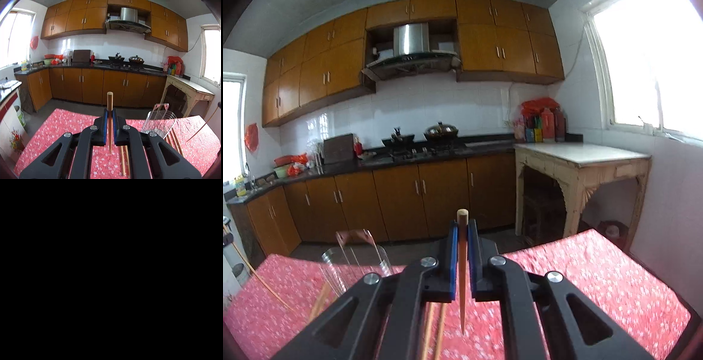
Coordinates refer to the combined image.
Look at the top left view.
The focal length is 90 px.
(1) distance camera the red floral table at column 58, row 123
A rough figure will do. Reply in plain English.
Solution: I'd estimate 1 foot.
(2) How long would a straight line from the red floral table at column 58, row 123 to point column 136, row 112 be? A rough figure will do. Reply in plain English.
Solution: They're about 5 feet apart.
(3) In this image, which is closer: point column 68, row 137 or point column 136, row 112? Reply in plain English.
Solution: Looks like point column 68, row 137.
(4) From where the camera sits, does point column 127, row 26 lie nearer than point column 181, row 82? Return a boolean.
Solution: false
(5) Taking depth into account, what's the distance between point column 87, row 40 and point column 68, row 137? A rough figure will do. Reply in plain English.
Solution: Looks like 7 feet.
